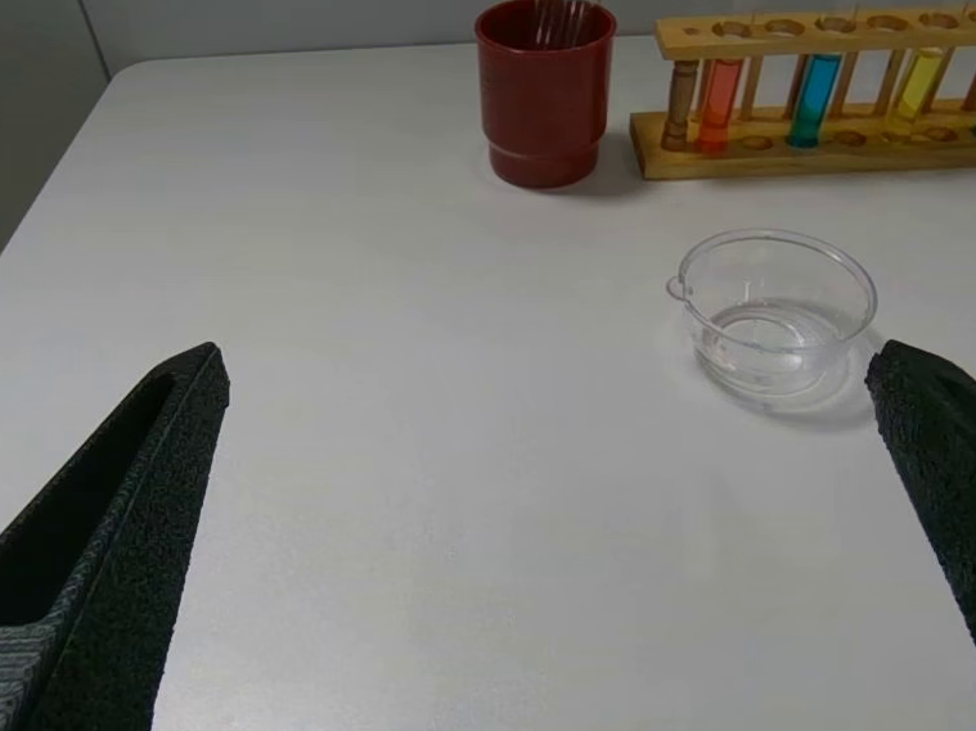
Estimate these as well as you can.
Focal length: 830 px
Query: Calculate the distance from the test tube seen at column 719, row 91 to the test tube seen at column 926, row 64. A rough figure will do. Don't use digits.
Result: five inches
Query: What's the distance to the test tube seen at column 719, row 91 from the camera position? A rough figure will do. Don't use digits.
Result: nineteen inches
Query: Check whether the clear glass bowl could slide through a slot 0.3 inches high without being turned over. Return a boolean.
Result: false
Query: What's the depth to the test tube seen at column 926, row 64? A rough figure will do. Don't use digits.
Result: nineteen inches
